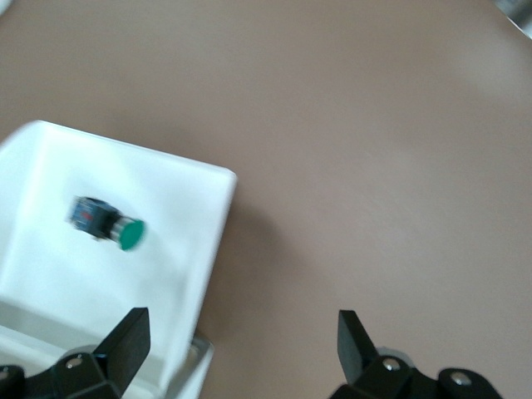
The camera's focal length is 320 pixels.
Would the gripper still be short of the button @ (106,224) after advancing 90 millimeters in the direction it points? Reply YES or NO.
YES
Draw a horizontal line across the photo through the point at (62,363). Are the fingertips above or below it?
Above
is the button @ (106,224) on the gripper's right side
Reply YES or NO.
NO
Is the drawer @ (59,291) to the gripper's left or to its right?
Left
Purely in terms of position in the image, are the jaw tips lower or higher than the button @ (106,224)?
Lower
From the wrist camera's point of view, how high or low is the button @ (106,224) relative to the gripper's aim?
Up: 12 millimeters
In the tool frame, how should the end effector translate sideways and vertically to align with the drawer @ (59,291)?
Left: 244 millimeters / down: 78 millimeters
